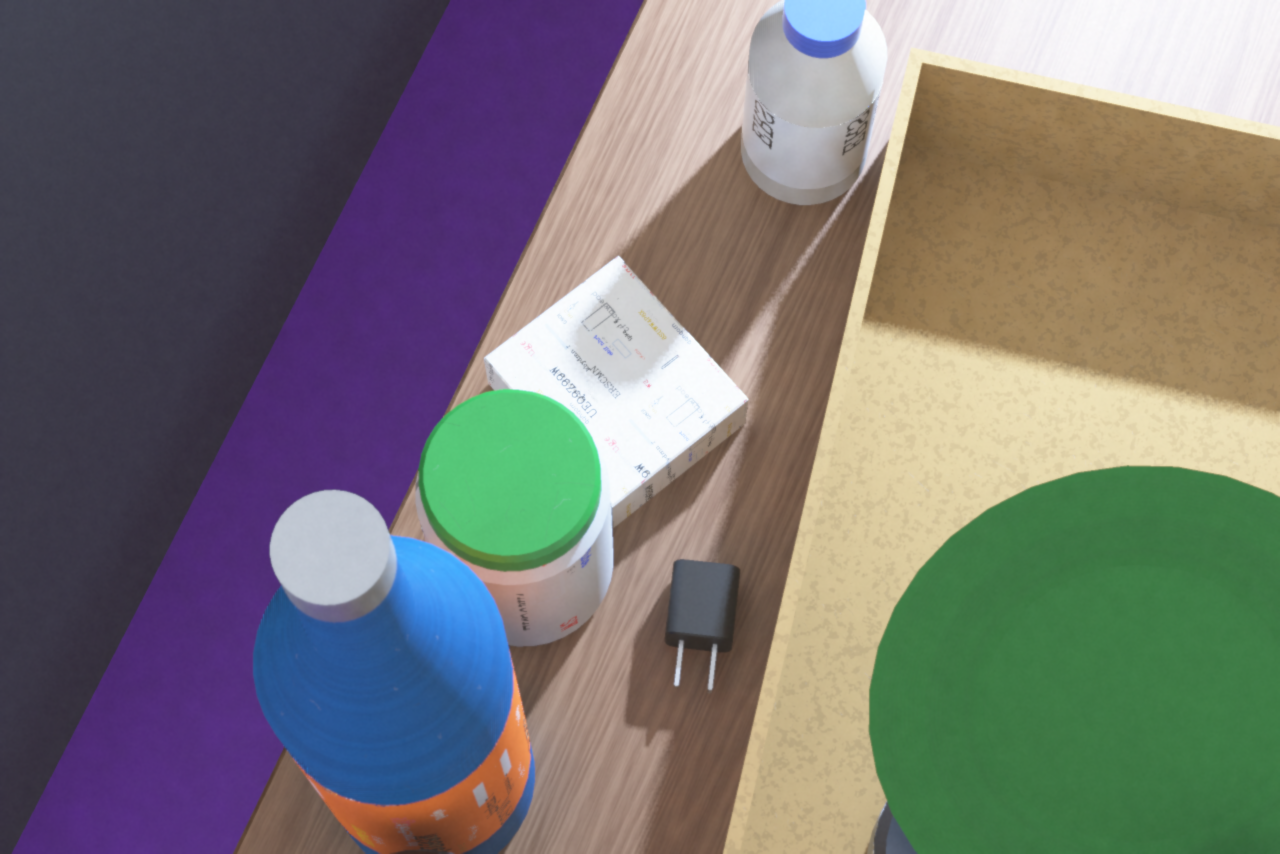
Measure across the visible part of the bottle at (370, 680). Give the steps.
Actual span ≈ 7.4 cm
Edges: (261, 706), (508, 649)
Span in pixels = sqrt((508 - 261)^2 + (706 - 649)^2) = 253 px
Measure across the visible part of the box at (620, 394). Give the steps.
Actual span ≈ 8.2 cm
Edges: (547, 310), (685, 469)
Span in pixels = sqrt((685 - 547)^2 + (469 - 310)^2) = 211 px
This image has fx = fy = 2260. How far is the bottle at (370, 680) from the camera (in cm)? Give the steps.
Distance from the camera = focal length * actual span / span in pixels = 2260 * 7.4 / 253 = 66.1 cm
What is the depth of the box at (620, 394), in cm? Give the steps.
Distance from the camera = focal length * actual span / span in pixels = 2260 * 8.2 / 211 = 87.8 cm
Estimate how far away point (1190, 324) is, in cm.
90.9
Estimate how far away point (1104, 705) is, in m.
0.78
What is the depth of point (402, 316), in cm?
173.7
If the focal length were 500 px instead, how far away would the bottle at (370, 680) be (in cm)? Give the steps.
Distance from the camera = focal length * actual span / span in pixels = 500 * 7.4 / 253 = 14.6 cm
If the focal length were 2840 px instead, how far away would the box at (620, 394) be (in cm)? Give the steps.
Distance from the camera = focal length * actual span / span in pixels = 2840 * 8.2 / 211 = 110.4 cm
